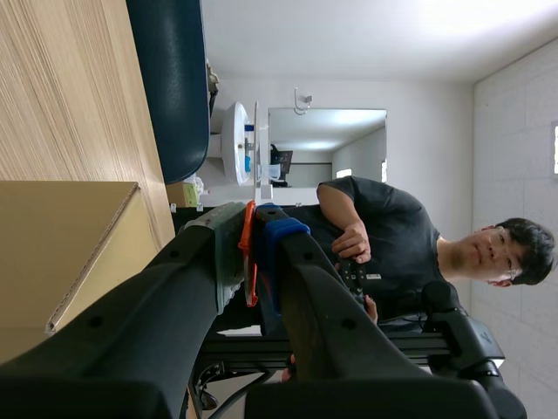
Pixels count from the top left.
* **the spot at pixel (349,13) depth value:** 5.5 ft.
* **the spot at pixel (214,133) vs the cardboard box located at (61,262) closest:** The cardboard box located at (61,262).
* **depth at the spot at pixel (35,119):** 0.8 ft.
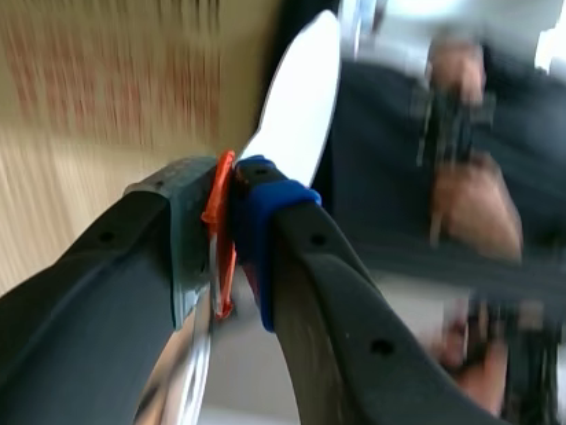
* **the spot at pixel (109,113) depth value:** 0.5 ft.
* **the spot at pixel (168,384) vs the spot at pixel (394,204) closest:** The spot at pixel (168,384).
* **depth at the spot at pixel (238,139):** 0.5 ft.
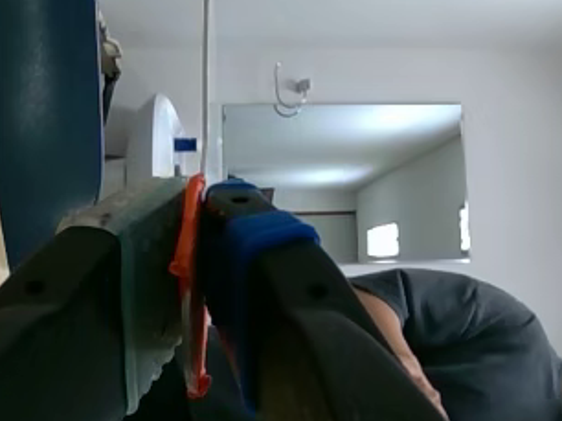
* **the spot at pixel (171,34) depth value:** 8.4 ft.
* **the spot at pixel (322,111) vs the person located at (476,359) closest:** The person located at (476,359).
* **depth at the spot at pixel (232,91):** 8.9 ft.
